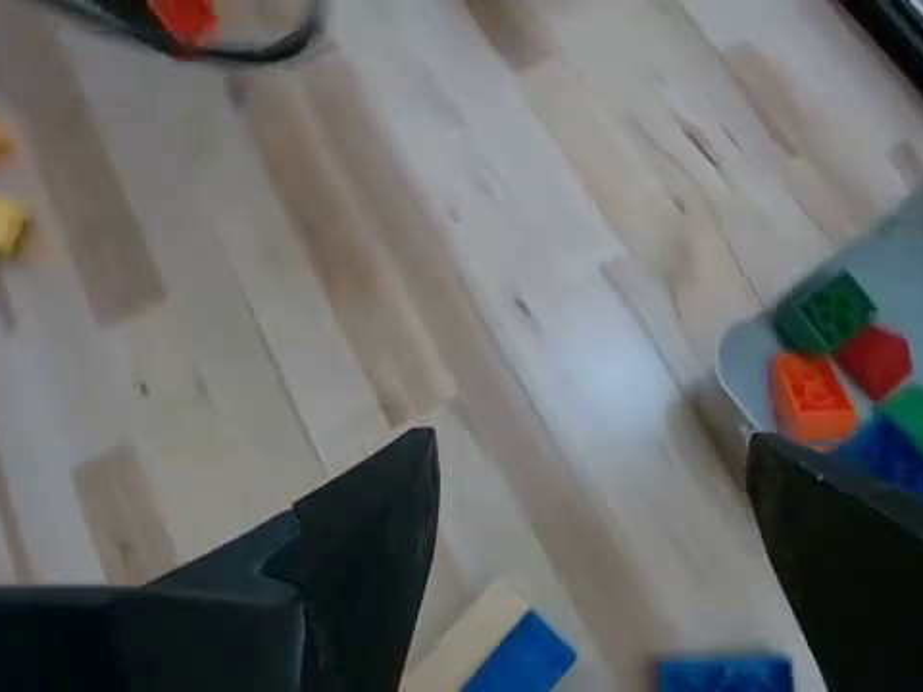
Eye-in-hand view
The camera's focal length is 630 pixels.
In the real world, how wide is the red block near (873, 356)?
Approximately 0.035 meters

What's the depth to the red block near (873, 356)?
Approximately 0.343 meters

